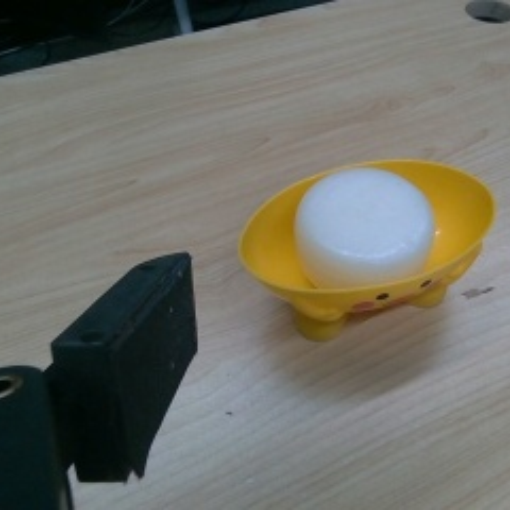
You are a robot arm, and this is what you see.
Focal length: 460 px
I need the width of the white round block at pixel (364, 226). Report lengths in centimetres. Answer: 6.3
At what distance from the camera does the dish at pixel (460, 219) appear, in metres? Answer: 0.239
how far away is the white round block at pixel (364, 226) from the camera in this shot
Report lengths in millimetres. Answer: 206
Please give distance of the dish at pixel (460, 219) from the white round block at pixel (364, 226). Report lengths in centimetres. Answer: 6.3
